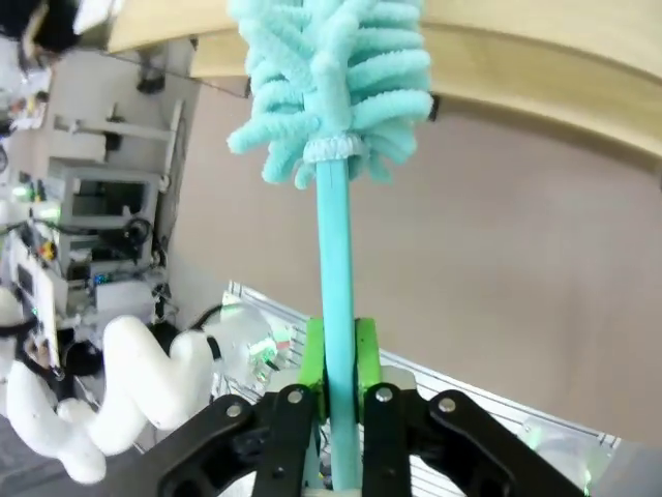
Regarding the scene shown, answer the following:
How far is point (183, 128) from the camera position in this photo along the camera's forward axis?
211.0 cm

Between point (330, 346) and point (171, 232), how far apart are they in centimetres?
228.9

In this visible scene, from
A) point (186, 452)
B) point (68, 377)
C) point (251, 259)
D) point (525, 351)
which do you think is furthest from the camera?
point (68, 377)

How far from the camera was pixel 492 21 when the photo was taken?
0.208m

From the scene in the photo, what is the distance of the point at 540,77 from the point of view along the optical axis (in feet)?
1.119

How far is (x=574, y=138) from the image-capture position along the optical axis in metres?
0.454

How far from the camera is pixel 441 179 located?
1.857ft

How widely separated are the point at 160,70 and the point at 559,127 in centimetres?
254.3

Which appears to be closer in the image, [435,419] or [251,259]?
[435,419]

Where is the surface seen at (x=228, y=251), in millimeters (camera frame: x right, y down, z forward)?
(-226, -11, 799)

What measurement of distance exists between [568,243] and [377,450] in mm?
524

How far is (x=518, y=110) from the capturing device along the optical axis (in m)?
0.364

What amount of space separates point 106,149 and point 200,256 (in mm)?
2404

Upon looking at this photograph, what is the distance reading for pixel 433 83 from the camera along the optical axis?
0.405m

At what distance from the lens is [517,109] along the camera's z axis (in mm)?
361

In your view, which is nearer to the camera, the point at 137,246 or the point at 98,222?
the point at 98,222

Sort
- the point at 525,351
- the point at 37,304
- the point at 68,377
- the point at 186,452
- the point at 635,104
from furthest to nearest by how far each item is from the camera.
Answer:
the point at 68,377
the point at 37,304
the point at 525,351
the point at 635,104
the point at 186,452

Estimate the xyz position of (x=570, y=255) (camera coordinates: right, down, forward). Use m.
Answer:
(0.356, -0.001, 0.475)

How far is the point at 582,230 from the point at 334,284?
1.678ft

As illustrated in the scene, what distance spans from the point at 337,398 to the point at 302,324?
2.560 ft

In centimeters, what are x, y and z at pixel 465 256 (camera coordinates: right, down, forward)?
(21.1, 0.1, 55.7)

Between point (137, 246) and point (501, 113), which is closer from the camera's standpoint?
point (501, 113)

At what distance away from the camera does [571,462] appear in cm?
53.0
